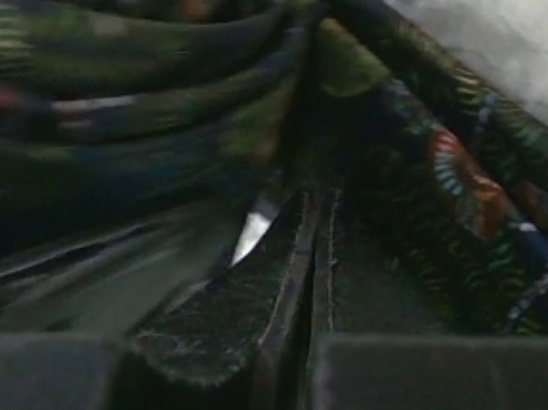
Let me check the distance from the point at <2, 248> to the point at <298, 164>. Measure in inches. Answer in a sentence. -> The 3D distance between the point at <2, 248> and the point at <298, 164> comes to 2.2 in.
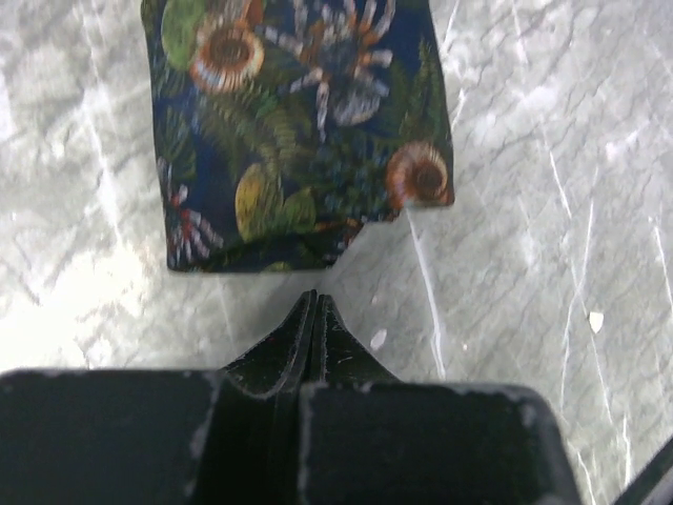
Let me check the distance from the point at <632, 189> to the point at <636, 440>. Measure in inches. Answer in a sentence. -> The 3D distance between the point at <632, 189> and the point at <636, 440> comes to 4.7 in.
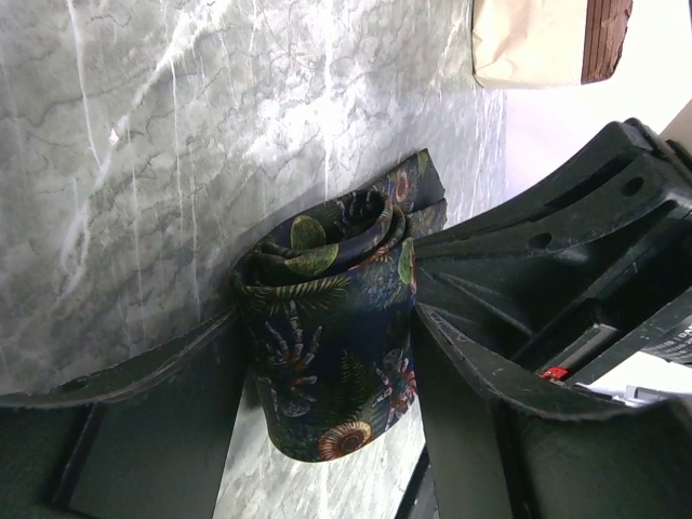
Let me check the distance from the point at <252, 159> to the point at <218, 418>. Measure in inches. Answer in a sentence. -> The 3D distance between the point at <252, 159> and the point at <218, 418> comes to 3.3 in.
